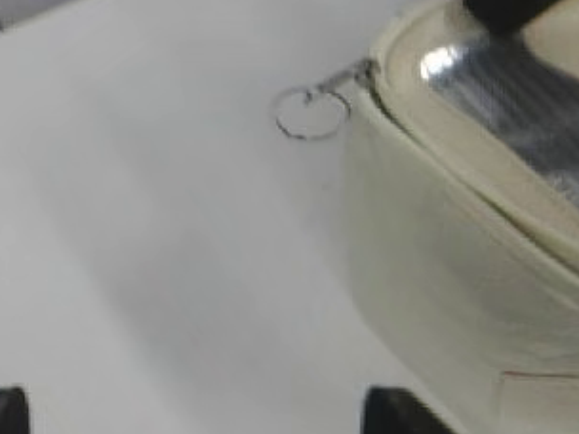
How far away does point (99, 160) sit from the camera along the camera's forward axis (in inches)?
19.51

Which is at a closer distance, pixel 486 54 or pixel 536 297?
pixel 536 297

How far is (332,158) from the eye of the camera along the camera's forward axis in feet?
1.59

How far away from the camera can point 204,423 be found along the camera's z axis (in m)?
0.39

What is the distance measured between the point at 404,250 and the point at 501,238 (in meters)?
0.06

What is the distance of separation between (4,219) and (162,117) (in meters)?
0.10

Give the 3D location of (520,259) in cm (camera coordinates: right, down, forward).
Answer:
(6.2, 1.2, 26.6)

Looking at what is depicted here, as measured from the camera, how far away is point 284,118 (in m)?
0.51

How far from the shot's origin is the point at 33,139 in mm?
510

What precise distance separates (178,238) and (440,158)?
0.647 feet

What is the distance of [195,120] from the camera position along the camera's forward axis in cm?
51.1

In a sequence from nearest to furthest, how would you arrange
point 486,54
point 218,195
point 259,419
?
point 486,54, point 259,419, point 218,195

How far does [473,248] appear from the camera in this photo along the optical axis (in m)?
0.29

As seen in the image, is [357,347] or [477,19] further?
[357,347]

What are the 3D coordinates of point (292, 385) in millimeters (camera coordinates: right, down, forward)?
(1, 72, 404)

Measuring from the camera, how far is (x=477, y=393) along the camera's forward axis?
13.59 inches

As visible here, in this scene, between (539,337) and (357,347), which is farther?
(357,347)

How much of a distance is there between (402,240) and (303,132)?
18.1 cm

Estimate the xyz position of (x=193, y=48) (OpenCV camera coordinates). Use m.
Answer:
(-0.057, -0.100, 0.550)

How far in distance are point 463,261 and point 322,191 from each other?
0.18 metres

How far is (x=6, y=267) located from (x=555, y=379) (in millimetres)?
268

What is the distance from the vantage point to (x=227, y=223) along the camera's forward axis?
46.2cm

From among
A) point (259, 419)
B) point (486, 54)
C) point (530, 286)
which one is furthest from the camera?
point (259, 419)
